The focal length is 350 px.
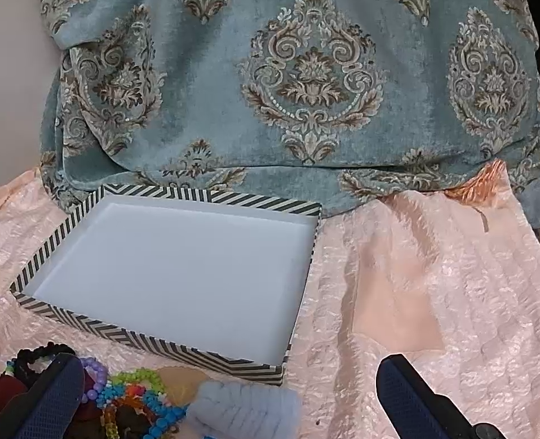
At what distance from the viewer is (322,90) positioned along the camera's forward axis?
480 millimetres

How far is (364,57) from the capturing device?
1.502 feet

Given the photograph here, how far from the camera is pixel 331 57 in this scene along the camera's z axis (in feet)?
1.52

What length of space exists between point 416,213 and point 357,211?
0.262ft

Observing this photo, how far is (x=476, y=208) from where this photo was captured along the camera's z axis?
45.3cm

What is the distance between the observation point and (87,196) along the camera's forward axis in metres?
0.51

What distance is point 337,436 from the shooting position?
0.23m

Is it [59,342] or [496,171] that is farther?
[496,171]

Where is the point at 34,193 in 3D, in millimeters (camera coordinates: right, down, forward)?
(-423, -59, 528)

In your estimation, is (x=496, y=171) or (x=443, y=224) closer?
(x=443, y=224)

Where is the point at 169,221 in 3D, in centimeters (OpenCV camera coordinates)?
(-13.4, 0.2, 45.5)

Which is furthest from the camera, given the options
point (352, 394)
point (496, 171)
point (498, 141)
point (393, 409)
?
point (498, 141)

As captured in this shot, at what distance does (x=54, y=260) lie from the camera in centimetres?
39.2

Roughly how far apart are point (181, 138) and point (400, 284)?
38.1 cm

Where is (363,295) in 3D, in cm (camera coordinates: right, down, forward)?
(9.5, 7.4, 33.6)

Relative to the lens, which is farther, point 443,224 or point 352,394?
point 443,224

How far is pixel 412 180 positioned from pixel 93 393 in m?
0.47

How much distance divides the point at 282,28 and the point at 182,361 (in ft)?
1.50

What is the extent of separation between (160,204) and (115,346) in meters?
0.23

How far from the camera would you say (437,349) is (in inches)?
11.44

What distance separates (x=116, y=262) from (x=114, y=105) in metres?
0.27

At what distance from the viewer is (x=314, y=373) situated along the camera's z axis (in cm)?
28.2

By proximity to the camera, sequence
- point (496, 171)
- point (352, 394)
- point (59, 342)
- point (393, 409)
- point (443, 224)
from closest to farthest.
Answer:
point (393, 409)
point (352, 394)
point (59, 342)
point (443, 224)
point (496, 171)
